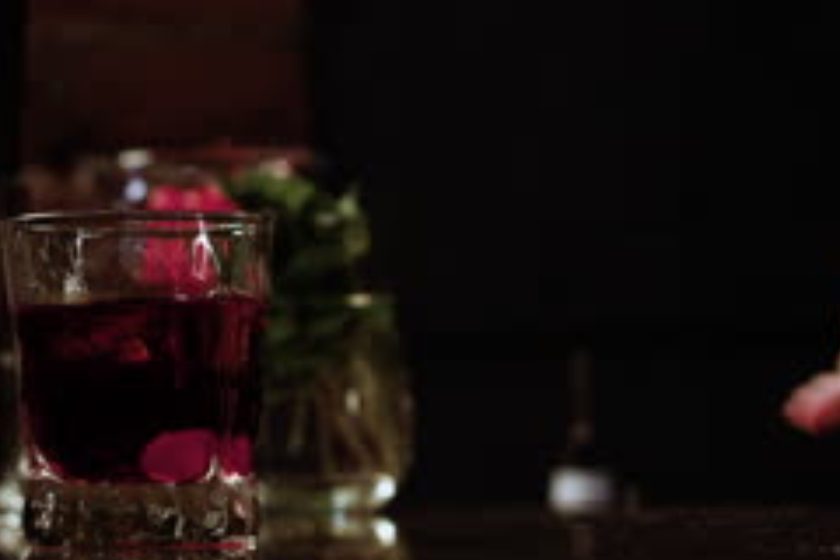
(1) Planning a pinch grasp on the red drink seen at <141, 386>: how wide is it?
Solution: 7.0 centimeters
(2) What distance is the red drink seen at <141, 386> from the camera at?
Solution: 95.4 centimeters
